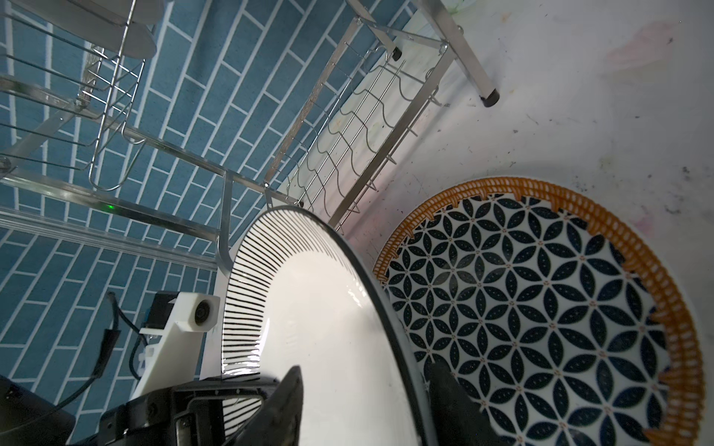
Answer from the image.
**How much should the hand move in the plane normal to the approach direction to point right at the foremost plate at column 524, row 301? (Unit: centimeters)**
right by 11.8 centimeters; down by 3.6 centimeters

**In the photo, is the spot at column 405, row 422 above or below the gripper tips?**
below

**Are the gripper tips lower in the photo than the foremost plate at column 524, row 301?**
yes

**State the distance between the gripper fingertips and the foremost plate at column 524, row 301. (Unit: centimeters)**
~14.7 centimeters

